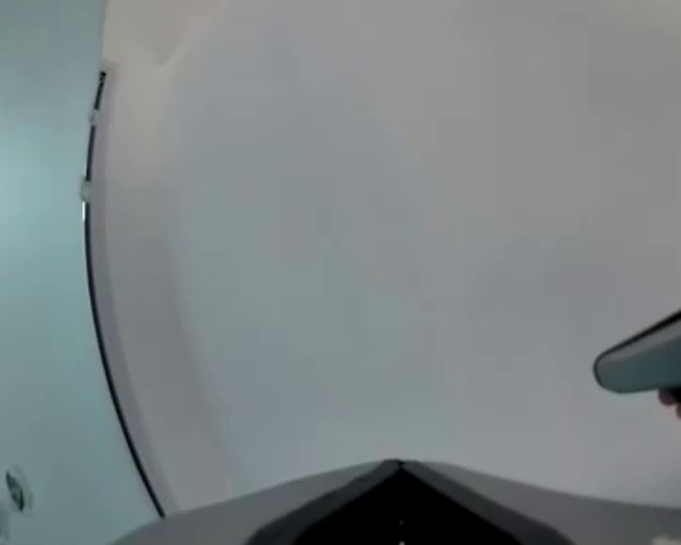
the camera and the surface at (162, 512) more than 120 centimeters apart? no
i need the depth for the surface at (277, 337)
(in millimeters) 674
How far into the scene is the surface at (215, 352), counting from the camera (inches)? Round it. 32
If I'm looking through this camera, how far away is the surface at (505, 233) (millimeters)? 414
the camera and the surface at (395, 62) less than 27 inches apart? yes
